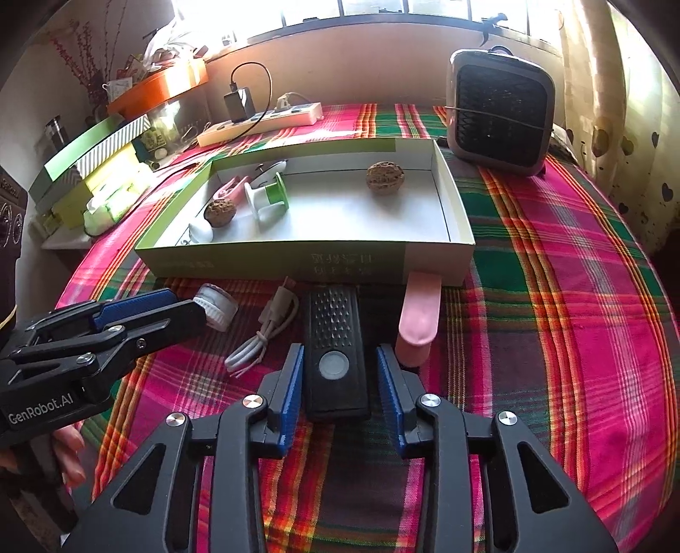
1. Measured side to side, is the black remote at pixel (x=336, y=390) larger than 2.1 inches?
nope
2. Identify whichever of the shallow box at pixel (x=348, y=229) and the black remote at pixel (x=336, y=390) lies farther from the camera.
The shallow box.
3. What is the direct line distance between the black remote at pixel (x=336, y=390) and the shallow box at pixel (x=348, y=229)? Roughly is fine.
Estimated: 12 centimeters.
